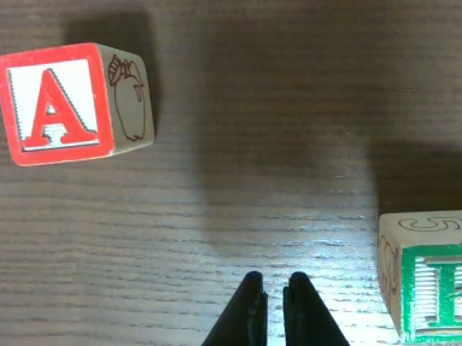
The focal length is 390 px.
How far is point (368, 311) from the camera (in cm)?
13.6
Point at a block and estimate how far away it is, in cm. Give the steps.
Pixel: (74, 97)
Edges: (67, 46), (83, 160)
Size in pixels = sqrt((83 - 67)^2 + (160 - 46)^2) = 115 px
Actual size: about 3.0 cm
Distance from the camera = focal length * actual size / size in pixels = 390 * 3.0 / 115 = 10.2 cm
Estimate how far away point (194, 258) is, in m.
0.138
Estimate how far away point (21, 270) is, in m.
0.144
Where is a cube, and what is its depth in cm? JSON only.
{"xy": [446, 257], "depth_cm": 10.1}
